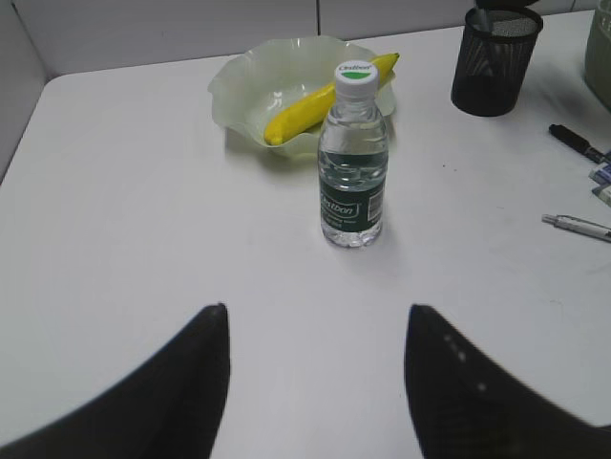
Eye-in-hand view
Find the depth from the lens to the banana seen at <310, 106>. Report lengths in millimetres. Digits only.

537

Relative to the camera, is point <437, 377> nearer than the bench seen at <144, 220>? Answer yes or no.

Yes.

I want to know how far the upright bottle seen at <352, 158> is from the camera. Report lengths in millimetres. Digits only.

359

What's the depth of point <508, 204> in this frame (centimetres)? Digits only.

46.9

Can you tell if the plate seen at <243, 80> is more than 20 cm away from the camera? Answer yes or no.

Yes.

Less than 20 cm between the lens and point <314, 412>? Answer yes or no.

No.

